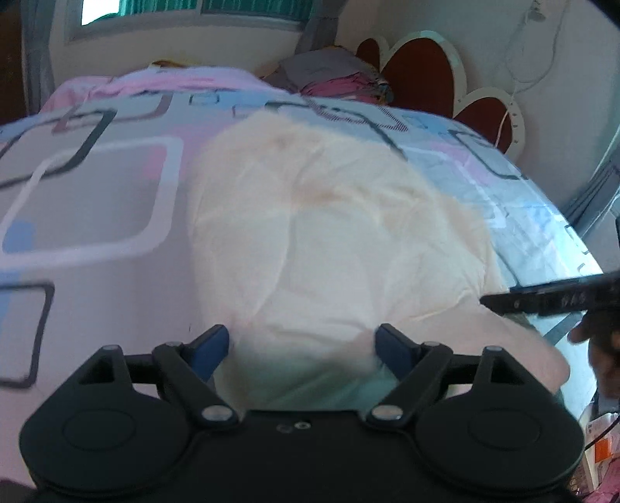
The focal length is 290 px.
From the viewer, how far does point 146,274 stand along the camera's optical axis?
0.231 meters

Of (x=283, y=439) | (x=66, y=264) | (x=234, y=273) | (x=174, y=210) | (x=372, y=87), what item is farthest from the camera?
(x=372, y=87)

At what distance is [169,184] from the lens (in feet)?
1.041

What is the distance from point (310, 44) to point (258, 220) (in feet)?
6.520

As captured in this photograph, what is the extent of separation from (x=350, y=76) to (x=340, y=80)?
67 mm

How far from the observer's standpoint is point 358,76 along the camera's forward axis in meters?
1.296

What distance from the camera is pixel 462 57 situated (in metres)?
1.041

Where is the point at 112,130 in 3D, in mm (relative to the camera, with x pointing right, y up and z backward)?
(-339, 235, -381)

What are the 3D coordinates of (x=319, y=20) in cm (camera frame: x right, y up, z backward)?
(7.6, 161.9, -140.8)

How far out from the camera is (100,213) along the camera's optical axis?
0.261 meters

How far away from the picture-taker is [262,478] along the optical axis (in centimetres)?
4.2

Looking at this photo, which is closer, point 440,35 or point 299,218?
point 299,218

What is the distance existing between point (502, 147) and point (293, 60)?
1280 mm

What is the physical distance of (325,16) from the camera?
1.396 meters

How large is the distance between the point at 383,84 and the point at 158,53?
4.513 feet

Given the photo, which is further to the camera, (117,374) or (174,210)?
(174,210)

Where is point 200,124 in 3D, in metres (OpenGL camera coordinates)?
(-0.186, 0.246, -0.440)

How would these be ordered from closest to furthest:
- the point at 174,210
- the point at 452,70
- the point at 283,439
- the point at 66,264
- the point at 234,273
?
the point at 283,439
the point at 234,273
the point at 66,264
the point at 174,210
the point at 452,70

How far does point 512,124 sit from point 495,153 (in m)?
0.362

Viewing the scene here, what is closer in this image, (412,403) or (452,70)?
(412,403)

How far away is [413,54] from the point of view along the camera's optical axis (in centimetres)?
125.5

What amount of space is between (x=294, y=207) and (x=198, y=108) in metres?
0.458

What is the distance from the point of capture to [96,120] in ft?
1.280
